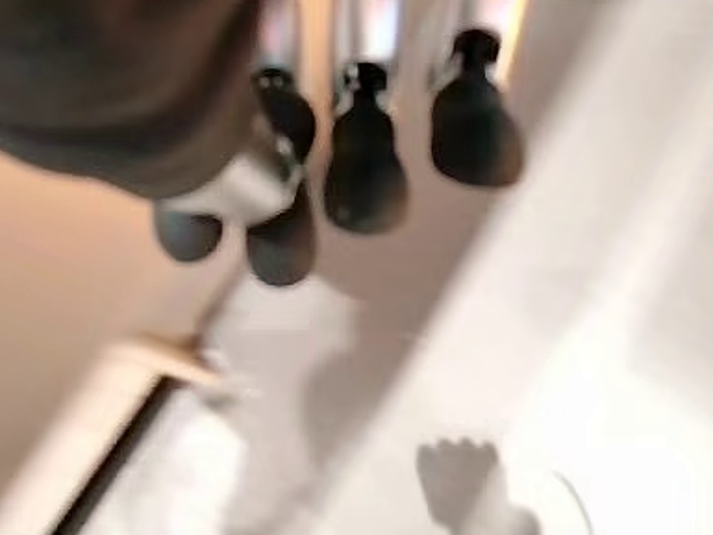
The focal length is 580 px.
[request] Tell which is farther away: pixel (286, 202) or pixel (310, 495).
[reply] Pixel (310, 495) sits farther back.
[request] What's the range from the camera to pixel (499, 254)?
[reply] 0.809 m or so.
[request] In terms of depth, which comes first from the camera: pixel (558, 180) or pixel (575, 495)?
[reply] Pixel (575, 495), it seems.
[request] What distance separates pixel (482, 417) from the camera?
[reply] The camera is 0.736 m from pixel (482, 417).
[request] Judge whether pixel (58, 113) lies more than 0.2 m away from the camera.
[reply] no
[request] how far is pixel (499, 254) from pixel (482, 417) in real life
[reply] 0.214 m or so.
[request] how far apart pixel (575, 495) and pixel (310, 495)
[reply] Just about 0.313 m.
